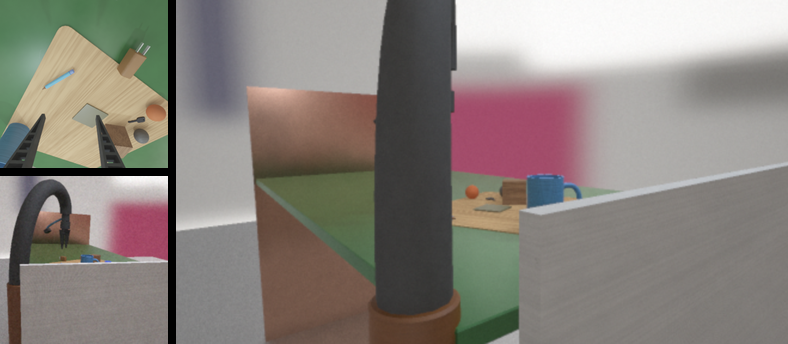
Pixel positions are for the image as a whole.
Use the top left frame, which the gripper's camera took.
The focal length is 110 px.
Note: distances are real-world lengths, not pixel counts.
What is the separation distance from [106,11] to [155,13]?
7.5 centimetres

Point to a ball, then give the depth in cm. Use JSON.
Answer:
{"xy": [156, 113], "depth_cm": 25.5}

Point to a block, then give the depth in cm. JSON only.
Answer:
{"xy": [119, 139], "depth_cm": 29.4}

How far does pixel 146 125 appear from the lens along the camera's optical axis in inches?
13.10

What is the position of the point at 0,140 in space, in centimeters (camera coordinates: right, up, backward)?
(-22.6, -15.3, -27.5)

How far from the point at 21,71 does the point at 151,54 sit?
0.27m

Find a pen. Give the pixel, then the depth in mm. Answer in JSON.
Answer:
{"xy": [59, 79], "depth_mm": 227}

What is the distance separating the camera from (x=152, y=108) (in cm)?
26.3

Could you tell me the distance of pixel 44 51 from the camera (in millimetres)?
204

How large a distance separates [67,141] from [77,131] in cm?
6.8

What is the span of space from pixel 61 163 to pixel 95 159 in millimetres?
164

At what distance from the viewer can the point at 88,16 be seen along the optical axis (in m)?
0.18

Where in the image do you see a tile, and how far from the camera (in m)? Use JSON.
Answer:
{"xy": [89, 115], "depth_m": 0.299}

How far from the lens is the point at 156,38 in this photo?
0.651 ft

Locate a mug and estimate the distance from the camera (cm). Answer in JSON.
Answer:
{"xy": [6, 146], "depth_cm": 26.1}

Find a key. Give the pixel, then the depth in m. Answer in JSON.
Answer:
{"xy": [138, 119], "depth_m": 0.312}

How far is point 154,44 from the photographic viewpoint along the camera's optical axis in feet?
0.67

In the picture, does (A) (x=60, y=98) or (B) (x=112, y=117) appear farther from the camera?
(B) (x=112, y=117)

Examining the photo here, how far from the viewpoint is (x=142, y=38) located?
0.20 metres

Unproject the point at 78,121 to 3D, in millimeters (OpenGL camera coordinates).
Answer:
(-17, -108, -311)

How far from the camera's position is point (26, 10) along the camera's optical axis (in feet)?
0.55
